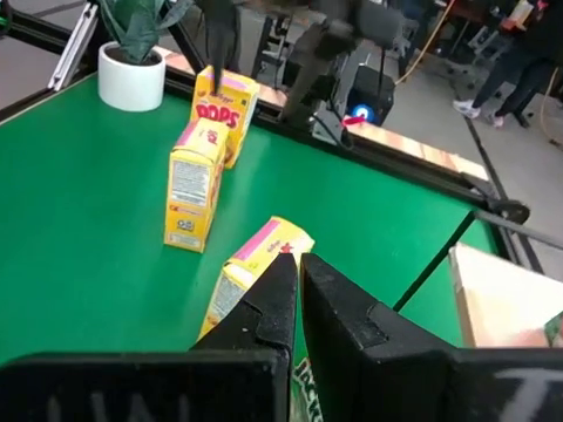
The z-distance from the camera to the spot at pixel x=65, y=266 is 355 millimetres.
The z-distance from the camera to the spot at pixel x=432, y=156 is 766 millimetres.
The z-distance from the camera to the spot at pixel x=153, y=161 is 512 millimetres.
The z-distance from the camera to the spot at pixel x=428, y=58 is 4369 millimetres.
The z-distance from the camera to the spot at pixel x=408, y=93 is 3904 millimetres.
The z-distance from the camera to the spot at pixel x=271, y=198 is 528 millimetres.
